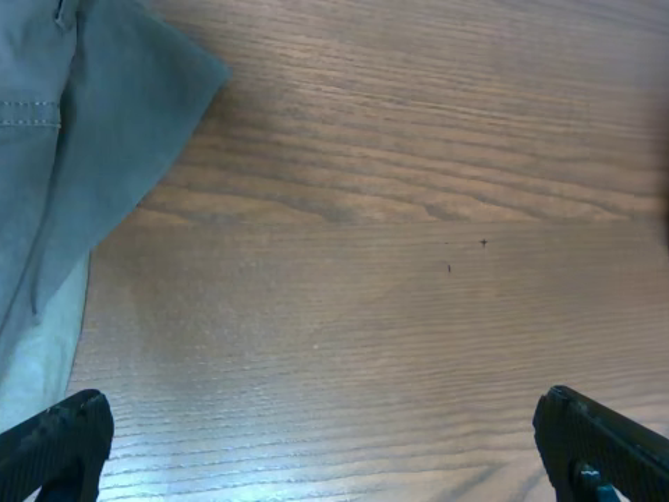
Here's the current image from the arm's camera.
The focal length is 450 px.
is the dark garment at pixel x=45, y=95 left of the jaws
yes
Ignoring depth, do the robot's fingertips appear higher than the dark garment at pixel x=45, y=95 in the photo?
No.
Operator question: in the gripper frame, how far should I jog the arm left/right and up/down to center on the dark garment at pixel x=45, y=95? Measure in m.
The gripper should go 0.121 metres left and 0.047 metres up.
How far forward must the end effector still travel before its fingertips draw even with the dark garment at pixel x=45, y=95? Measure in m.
Roughly 0.134 metres ahead of the tips.
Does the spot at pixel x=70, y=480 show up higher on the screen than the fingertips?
No.
